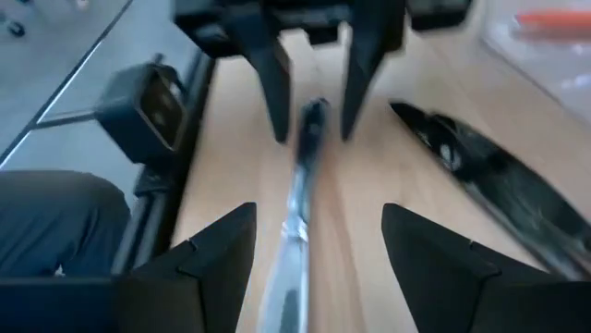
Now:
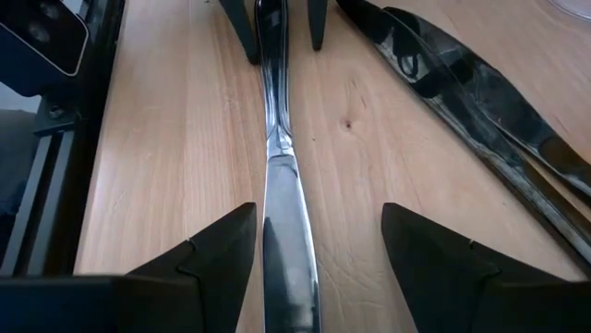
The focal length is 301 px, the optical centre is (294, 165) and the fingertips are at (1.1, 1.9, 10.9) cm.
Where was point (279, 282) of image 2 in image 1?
out of view
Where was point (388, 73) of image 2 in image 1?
[436, 165]
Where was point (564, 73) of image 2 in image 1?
out of view
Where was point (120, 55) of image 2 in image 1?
[204, 135]
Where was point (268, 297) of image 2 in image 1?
out of view
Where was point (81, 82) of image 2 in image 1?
[176, 155]
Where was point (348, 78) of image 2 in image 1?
[401, 168]
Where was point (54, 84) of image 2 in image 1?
[156, 155]
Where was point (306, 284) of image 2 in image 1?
out of view
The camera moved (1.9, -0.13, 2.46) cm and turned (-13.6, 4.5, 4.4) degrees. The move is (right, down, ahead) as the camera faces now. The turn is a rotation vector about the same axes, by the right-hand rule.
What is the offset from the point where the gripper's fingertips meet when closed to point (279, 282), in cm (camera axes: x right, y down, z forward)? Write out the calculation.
In image 1: out of view, so can't triangulate
Depth by eye ≈ 9.9 cm
Right of the camera = (x - centre x) × depth / focal length = (279 - 294) × 9.9 / 301 = -0.5 cm
Down from the camera = (y - centre y) × depth / focal length = (282 - 165) × 9.9 / 301 = 3.8 cm
Offset = (right, down, depth) - fingertips = (-0.5, 3.8, 9.9) - (1.1, 1.9, 10.9) = (-1.6, 1.9, -1.0) cm
Would the fingertips close on that exact spot? maybe
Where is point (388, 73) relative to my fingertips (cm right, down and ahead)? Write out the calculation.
In image 1: (436, 165)
Lens distortion: small
Without the rotation = (436, 165) rotated by (13.6, -4.5, -4.4) degrees = (409, 83)
Shift in x = 409 - 388 = 21 px
Pixels from centre = 409 - 294 = 115 px
Depth = (focal length × move right - pixels from centre × move ahead) / shift = (301 × 1.9 - 115 × 2.46) / 21 = (571.9 - 282.9) / 21 = 289 / 21 = 13.8 cm
Right of the camera = (x - centre x) × depth / focal length = (388 - 294) × 13.8 / 301 = 4.3 cm
Down from the camera = (y - centre y) × depth / focal length = (73 - 165) × 13.8 / 301 = -4.2 cm
Offset = (right, down, depth) - fingertips = (4.3, -4.2, 13.8) - (1.1, 1.9, 10.9) = (3.2, -6.1, 2.9) cm
Would the fingertips close on that exact spot? no
